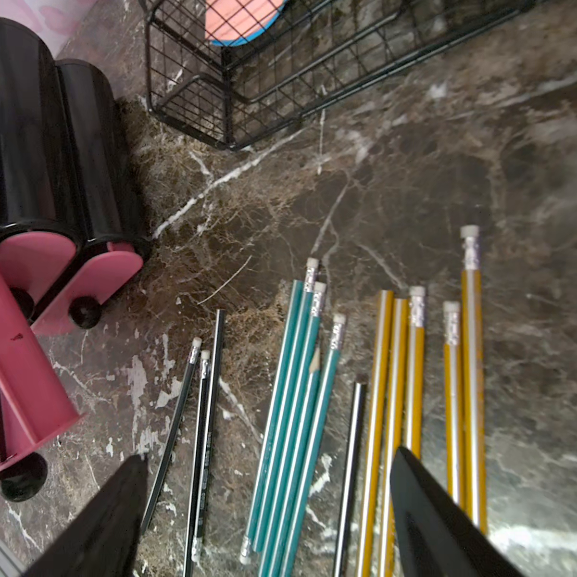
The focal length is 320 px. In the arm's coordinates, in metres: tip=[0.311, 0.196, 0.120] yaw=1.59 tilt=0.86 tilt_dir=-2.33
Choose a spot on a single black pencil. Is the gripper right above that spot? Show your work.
Single black pencil: at (350, 450)
Going straight down, the gripper lands at: (381, 409)
Gap right in the image ≈ -0.017 m
Gap up in the image ≈ -0.024 m
Image right, in the arm's axes = (cos(yaw), sin(yaw)) = (cos(1.59), sin(1.59)) = (-0.019, 1.000)
Image up, in the arm's axes = (-sin(yaw), cos(yaw)) = (-1.000, -0.019)
Move = gap right × image right + gap up × image up = -0.017 × (-0.019, 1.000) + (-0.024) × (-1.000, -0.019) = (0.024, -0.017) m
Target = tip + move = (0.311, 0.196) + (0.024, -0.017) = (0.335, 0.179) m
Distance to move = √(0.024² + (-0.017)²) = 0.029 m
Lined up (within 0.02 m)? 0.029 ≥ 0.02, so no
